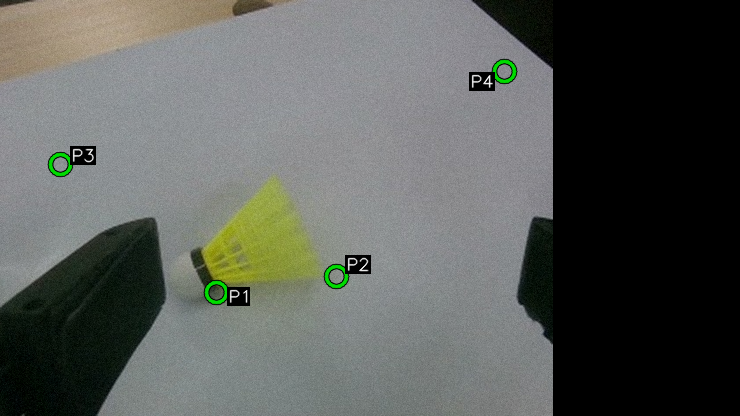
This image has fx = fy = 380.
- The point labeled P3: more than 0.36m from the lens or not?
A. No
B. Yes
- A. No
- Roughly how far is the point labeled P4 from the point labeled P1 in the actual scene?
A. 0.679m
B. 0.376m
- B. 0.376m
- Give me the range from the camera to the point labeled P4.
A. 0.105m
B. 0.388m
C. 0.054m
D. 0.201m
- B. 0.388m
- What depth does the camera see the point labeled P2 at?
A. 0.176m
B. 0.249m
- B. 0.249m
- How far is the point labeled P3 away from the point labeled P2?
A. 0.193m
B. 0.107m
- A. 0.193m
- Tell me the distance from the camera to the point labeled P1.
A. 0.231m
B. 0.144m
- A. 0.231m
